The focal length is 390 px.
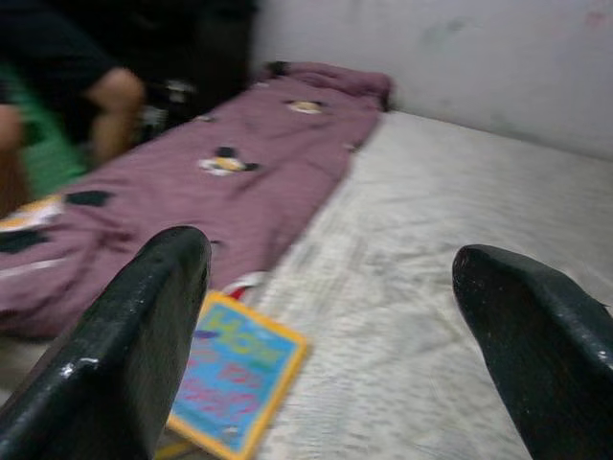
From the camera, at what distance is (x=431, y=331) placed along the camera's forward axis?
578mm

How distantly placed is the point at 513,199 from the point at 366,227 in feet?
1.419

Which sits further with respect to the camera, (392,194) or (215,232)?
(392,194)

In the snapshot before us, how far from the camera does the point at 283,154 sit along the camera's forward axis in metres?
0.943

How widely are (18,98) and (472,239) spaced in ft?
3.918

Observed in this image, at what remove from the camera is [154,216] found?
27.28 inches

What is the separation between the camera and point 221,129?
1033mm

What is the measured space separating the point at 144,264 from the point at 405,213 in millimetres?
808

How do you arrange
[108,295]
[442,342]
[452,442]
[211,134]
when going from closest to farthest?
1. [108,295]
2. [452,442]
3. [442,342]
4. [211,134]

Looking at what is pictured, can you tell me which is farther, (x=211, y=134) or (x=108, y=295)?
(x=211, y=134)

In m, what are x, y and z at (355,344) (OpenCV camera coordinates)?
(0.067, 0.159, 0.544)

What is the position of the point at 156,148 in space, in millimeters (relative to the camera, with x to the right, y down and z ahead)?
(-357, -195, 916)

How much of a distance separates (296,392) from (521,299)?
447 millimetres

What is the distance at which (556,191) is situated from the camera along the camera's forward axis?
1027 mm

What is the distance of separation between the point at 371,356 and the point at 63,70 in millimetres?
1052

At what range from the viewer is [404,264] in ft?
2.292

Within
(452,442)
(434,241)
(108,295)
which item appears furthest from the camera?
(434,241)

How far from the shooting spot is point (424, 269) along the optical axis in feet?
2.279

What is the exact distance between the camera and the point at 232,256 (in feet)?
2.038

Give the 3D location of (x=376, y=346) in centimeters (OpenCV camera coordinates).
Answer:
(9.7, 16.3, 54.6)

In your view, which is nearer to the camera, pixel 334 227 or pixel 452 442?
pixel 452 442

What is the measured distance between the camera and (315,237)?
0.741 metres

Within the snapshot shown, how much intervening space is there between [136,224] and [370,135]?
79.1 centimetres
